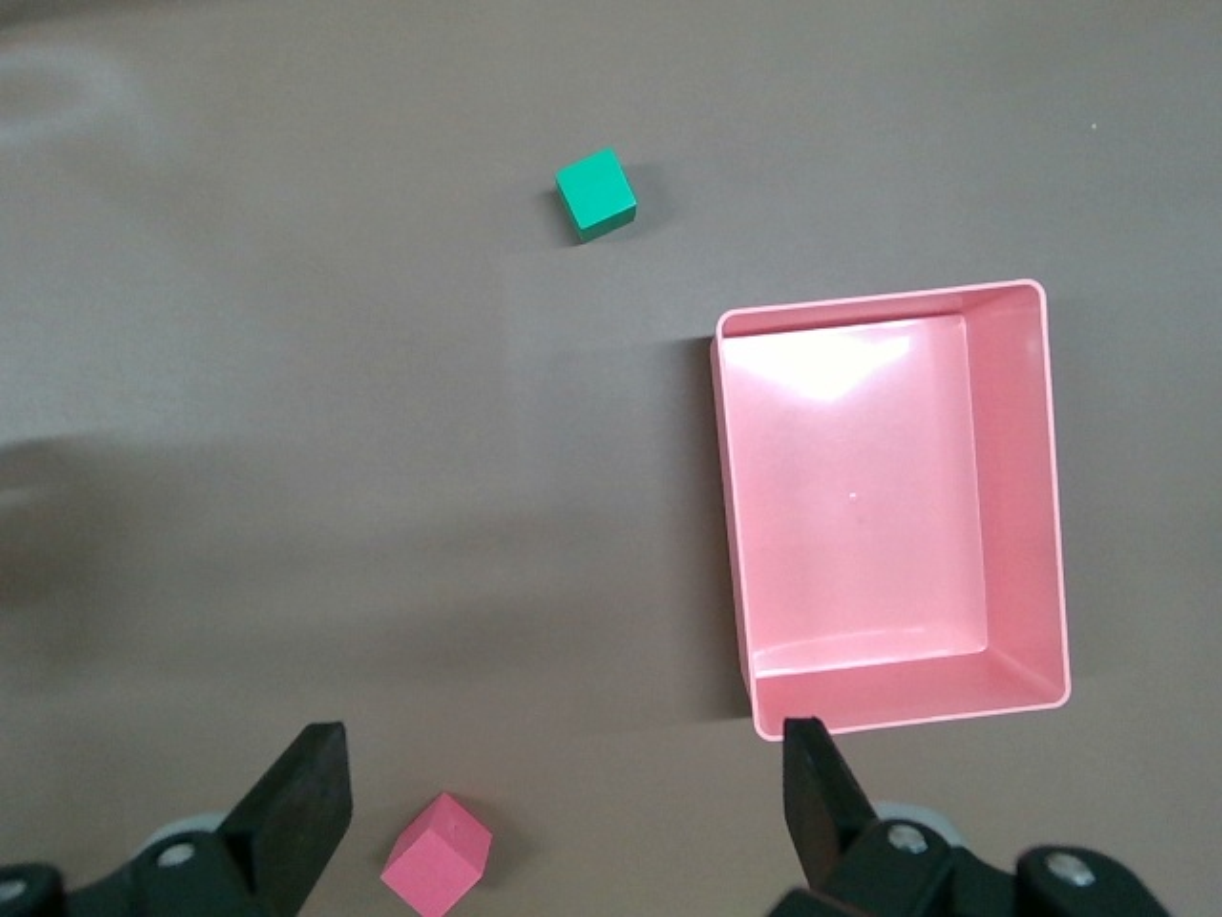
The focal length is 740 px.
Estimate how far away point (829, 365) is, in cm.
63.4
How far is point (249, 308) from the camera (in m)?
0.621
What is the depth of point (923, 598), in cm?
65.3
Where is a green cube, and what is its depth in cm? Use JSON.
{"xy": [596, 191], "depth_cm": 57.5}
